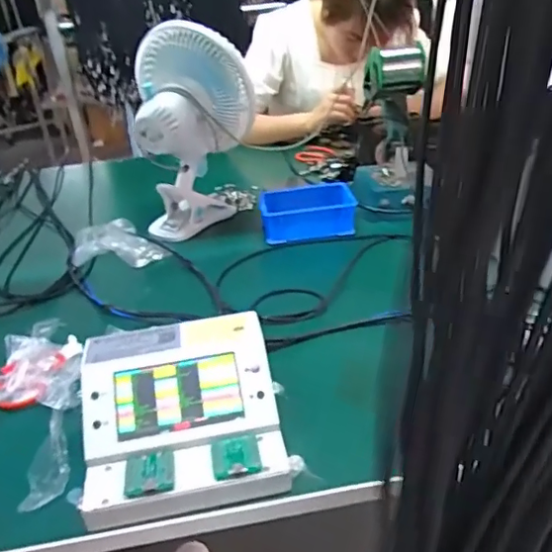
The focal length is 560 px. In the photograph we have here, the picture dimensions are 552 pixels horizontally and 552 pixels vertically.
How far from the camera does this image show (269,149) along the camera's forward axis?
120.6 centimetres

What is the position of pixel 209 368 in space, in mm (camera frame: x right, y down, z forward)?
(-62, 86, 520)

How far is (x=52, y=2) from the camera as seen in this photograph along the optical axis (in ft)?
5.161

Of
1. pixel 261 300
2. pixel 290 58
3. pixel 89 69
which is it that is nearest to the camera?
pixel 261 300

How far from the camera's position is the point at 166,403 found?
0.510 metres

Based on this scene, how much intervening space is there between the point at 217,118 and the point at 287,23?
0.458 meters

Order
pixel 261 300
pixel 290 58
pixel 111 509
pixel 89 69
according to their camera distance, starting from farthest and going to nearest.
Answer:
pixel 89 69 > pixel 290 58 > pixel 261 300 > pixel 111 509

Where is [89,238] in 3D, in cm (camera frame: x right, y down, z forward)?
(-27.8, -5.5, 83.7)

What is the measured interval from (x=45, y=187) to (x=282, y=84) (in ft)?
1.842

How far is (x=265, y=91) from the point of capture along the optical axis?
127.1 cm

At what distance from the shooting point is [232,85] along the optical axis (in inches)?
34.44

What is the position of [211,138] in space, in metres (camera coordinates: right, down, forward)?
(-0.103, -0.219, 0.890)

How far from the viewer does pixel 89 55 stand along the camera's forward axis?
1.619 metres

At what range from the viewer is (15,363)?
639 mm

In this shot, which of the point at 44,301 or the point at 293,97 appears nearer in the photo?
the point at 44,301

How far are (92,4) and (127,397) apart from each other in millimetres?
1358

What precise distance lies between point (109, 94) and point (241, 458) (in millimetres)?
1506

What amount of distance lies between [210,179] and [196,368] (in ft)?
2.383

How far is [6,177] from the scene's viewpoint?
46.44 inches

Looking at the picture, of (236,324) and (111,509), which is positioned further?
(236,324)

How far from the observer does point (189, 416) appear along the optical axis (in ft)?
1.645

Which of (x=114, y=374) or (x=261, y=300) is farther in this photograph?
(x=261, y=300)

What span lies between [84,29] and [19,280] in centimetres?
101.5
